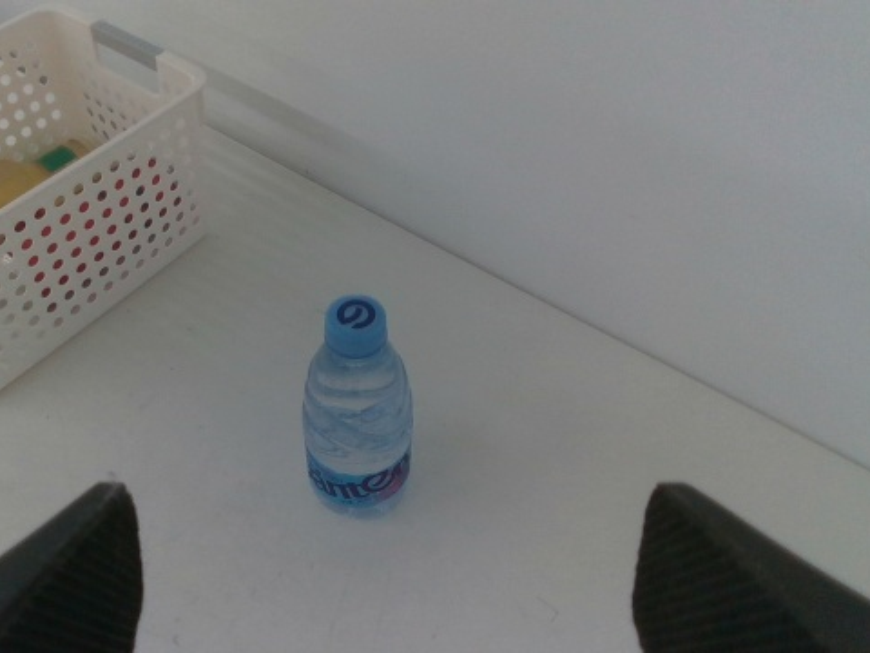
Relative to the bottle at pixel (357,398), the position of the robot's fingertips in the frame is lower.
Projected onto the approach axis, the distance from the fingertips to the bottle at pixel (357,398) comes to 28.0 centimeters.
